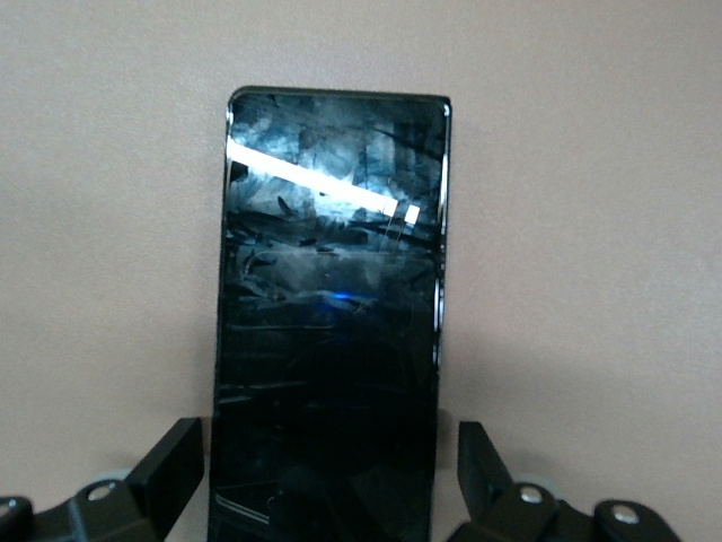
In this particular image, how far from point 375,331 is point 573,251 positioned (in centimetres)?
7.6

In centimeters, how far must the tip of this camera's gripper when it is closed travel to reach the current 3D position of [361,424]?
3.0

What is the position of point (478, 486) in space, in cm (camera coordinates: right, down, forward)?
(3.2, 6.0, 12.2)

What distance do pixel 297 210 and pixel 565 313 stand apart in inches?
3.89

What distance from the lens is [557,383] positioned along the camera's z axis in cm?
15.3

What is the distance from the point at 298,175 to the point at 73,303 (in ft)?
0.291

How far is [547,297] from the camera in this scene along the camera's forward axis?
15.2 cm

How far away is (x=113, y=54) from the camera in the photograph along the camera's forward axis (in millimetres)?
146

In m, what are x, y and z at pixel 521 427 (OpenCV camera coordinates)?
(0.055, 0.054, 0.153)

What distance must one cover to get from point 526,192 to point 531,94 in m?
0.034

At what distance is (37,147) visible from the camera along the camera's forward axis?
0.478 ft

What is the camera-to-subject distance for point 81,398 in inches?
5.82

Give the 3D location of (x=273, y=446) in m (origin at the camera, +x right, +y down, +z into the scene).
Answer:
(-0.029, 0.055, 0.138)

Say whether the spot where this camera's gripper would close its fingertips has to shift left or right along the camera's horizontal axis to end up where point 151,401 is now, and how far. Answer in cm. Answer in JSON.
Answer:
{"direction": "left", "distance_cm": 6.2}

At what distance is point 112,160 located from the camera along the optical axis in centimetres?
14.7

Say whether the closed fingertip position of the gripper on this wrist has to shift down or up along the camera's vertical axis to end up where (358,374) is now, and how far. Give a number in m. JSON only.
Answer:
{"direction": "up", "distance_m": 0.028}

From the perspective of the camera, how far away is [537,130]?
0.151 m

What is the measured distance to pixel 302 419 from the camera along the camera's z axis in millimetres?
138

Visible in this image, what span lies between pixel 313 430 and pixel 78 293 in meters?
0.092

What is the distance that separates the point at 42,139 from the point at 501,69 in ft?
0.519

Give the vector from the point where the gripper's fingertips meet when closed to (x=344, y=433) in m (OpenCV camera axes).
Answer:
(0.005, -0.009, -0.026)

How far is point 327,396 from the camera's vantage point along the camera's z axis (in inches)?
5.43
